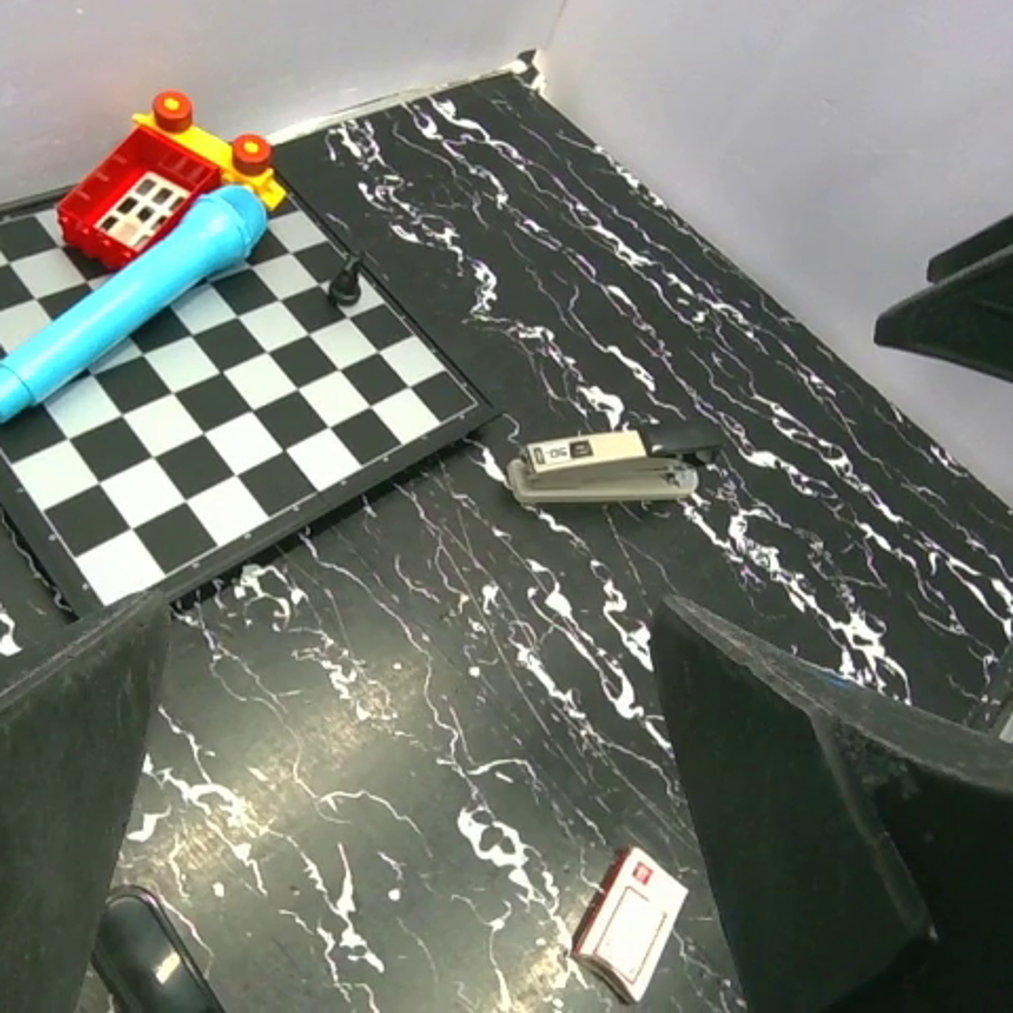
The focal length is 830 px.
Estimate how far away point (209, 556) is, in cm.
47.8
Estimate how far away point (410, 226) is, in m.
0.698
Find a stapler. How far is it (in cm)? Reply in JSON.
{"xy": [653, 463], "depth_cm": 57.7}
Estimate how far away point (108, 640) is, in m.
0.121
